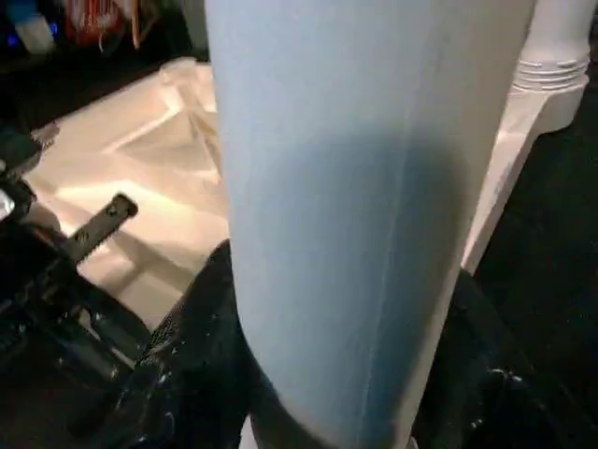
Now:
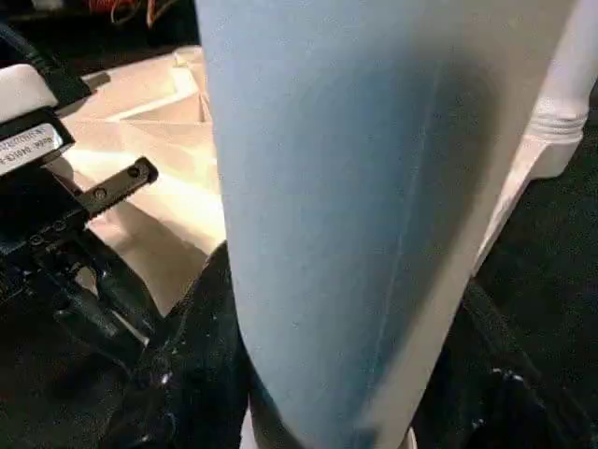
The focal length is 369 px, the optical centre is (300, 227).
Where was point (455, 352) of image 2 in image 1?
on the gripper
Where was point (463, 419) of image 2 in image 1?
on the gripper
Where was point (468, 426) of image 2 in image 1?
on the gripper
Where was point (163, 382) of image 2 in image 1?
on the gripper
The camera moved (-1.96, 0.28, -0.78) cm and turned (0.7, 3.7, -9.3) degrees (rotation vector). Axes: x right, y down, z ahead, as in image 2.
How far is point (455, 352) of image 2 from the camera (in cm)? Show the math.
Same point in image 1: it moves with the camera, so can't triangulate
Depth ≈ 6.8 cm
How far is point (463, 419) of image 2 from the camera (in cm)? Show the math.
Same point in image 1: it moves with the camera, so can't triangulate
Depth ≈ 6.4 cm
